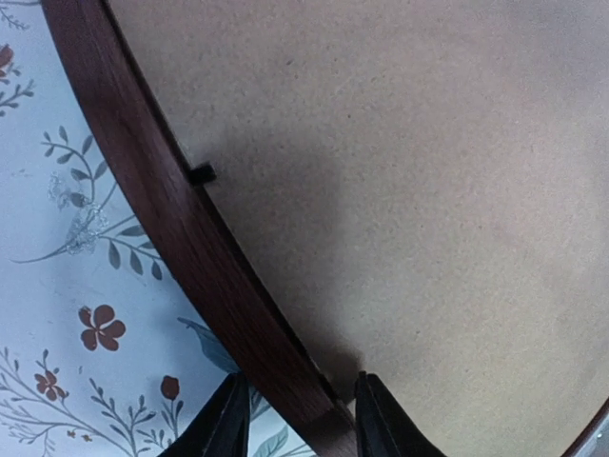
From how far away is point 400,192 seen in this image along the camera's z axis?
92mm

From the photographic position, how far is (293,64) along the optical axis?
0.263 feet

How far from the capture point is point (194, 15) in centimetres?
7.2

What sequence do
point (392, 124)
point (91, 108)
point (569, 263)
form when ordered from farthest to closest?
point (569, 263), point (392, 124), point (91, 108)

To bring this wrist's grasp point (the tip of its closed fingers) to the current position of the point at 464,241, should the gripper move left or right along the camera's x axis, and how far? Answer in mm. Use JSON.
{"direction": "right", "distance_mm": 55}

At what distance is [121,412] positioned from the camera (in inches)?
3.42

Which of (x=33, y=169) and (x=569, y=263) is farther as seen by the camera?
(x=569, y=263)

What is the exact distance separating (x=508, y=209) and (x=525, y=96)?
0.05m

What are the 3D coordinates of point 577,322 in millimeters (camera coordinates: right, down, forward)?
(153, 55, 130)

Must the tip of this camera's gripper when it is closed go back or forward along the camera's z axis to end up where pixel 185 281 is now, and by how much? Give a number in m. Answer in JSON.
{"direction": "back", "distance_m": 0.020}

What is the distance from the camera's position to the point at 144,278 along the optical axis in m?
0.09

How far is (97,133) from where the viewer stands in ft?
0.21

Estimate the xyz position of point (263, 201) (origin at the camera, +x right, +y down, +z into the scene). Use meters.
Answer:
(-0.010, -0.006, 0.083)

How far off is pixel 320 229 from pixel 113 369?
79mm

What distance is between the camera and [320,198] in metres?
0.09

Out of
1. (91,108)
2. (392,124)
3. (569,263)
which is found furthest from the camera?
(569,263)

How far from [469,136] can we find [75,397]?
16.1 centimetres

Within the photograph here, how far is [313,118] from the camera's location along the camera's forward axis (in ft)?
0.27

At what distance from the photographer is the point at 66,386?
81 millimetres

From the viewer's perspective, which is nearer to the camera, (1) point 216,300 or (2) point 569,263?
(1) point 216,300

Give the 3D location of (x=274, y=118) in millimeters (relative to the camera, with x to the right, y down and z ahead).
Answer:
(-7, -27, 81)

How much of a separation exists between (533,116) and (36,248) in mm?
183

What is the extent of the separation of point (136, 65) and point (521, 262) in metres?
0.15

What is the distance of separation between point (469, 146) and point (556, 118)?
6.1cm

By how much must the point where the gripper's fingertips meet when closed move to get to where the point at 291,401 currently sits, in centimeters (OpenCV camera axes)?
(-0.3, -0.1, -1.0)

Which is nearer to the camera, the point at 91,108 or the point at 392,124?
the point at 91,108

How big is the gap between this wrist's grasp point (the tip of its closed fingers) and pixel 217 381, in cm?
2.7
